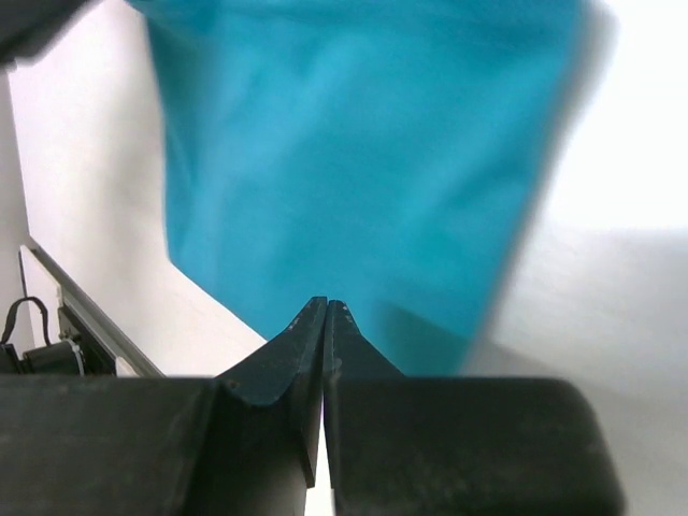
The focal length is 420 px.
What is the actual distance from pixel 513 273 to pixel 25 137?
2.251 ft

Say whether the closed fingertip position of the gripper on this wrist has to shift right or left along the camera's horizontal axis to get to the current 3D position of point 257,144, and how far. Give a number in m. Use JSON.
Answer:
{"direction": "left", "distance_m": 0.041}

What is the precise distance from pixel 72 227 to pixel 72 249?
3.5 cm

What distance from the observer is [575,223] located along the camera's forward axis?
133mm

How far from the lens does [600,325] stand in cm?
13.4

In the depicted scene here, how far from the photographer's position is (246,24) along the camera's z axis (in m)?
0.217

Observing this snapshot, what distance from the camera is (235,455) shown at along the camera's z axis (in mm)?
49

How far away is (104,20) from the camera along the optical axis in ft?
1.102

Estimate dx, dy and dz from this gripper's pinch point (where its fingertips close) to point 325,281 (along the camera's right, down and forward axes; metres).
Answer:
(-0.003, -0.008, 0.064)

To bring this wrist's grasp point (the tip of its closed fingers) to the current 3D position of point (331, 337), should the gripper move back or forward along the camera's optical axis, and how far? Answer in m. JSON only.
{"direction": "back", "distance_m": 0.042}

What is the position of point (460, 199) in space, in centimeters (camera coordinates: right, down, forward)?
(4.3, -2.4, 15.5)

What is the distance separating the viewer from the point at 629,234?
124mm

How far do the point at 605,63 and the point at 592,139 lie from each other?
2.1 cm

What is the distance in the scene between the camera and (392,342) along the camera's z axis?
190 millimetres

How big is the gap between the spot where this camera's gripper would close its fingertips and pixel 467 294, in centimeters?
5.5

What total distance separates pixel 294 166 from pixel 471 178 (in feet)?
0.314

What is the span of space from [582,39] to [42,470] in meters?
0.153

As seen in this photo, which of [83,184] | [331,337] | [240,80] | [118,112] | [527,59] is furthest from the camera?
[83,184]

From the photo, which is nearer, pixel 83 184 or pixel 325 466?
pixel 325 466

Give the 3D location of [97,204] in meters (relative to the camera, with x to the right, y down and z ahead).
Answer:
(-0.254, -0.061, 0.429)

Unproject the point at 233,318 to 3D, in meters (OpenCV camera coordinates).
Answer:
(-0.075, 0.037, 0.284)

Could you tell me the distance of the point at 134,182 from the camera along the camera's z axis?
1.158ft

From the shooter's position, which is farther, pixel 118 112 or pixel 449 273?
pixel 118 112

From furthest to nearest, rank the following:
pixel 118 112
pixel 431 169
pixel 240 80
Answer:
pixel 118 112 → pixel 240 80 → pixel 431 169

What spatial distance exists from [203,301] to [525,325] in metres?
0.232

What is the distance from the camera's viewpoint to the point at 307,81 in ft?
0.640

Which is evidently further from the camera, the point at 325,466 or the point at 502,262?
the point at 325,466
